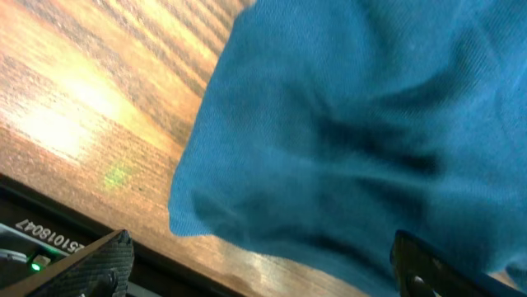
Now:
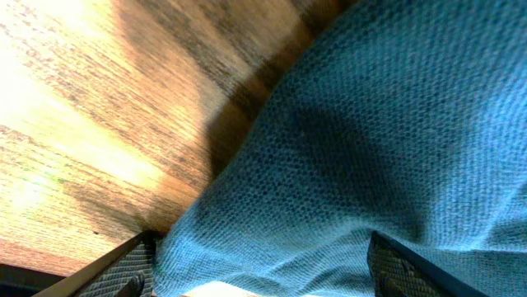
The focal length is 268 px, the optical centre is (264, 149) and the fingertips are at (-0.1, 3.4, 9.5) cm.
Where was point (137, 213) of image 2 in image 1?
[163, 173]
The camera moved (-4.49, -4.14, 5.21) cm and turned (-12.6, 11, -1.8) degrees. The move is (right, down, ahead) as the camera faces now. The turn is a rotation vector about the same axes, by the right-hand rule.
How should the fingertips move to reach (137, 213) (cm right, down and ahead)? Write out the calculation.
In image 1: (163, 173)
Lens distortion: small
Without the rotation = (163, 173) rotated by (12.6, -11, 1.8) degrees = (98, 109)
Shift in y = 109 - 213 = -104 px
Pixels from centre = 109 - 149 = -40 px
Depth = (focal length * move down - pixels from centre * move ahead) / shift = (268 * (-4.14) - (-40) * 5.21) / (-104) = (-1109.52 - (-208.4)) / (-104) = -901.12 / (-104) = 8.7 cm
Right of the camera = (x - centre x) * depth / focal length = (137 - 264) * 8.7 / 268 = -4.1 cm
Down from the camera = (y - centre y) * depth / focal length = (213 - 149) * 8.7 / 268 = 2.1 cm
From the fingertips = (right, down, depth) - fingertips = (-4.1, 2.1, 8.7) - (-0.1, 3.4, 9.5) = (-4.0, -1.3, -0.8) cm
Would closing now pinch that exact spot? maybe
